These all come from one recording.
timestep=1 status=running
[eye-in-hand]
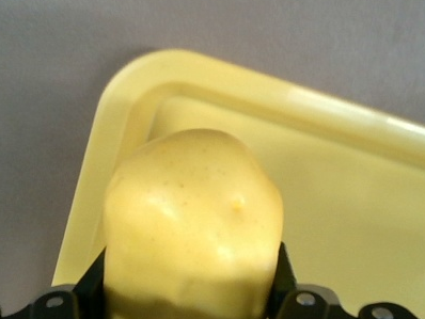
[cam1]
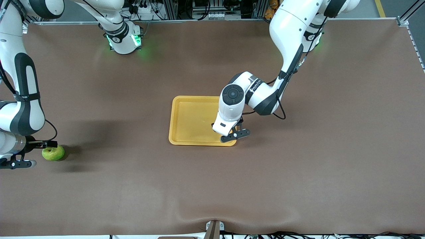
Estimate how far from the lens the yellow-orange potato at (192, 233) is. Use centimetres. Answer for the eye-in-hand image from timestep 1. 13.0
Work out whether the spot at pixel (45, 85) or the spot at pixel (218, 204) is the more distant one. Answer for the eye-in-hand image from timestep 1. spot at pixel (45, 85)
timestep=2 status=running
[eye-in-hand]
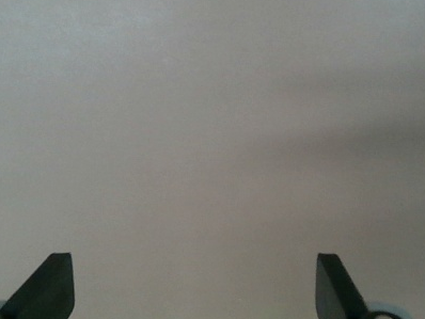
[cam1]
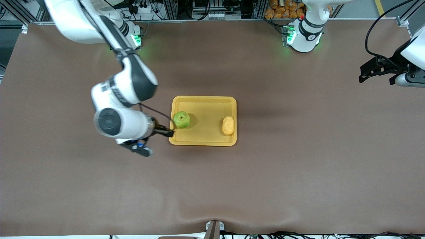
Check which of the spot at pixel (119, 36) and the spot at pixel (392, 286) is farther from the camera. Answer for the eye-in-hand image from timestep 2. spot at pixel (392, 286)
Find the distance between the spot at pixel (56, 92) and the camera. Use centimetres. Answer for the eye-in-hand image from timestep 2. 60.6
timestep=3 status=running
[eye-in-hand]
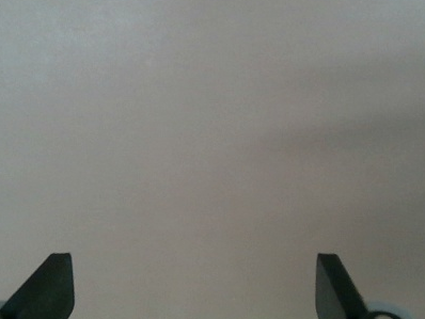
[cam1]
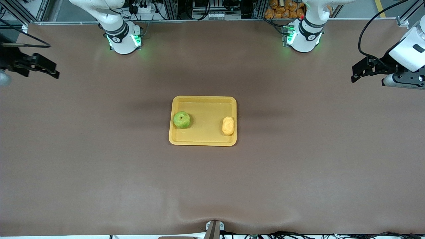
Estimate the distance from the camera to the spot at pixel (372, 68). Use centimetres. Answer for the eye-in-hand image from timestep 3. 57.5
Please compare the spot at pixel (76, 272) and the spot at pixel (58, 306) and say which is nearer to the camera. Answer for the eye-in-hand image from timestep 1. spot at pixel (58, 306)
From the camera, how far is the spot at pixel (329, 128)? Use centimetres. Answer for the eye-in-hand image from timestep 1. 20.9
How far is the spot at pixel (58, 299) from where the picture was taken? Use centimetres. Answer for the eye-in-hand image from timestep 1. 12.0
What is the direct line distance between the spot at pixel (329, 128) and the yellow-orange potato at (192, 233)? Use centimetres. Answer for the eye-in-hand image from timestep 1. 11.0
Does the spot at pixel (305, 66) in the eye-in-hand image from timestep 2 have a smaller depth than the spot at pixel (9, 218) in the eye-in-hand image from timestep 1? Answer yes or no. no
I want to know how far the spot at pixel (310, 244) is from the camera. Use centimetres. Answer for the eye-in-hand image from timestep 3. 65.2
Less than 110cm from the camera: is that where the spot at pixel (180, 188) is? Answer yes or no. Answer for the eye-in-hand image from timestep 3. yes
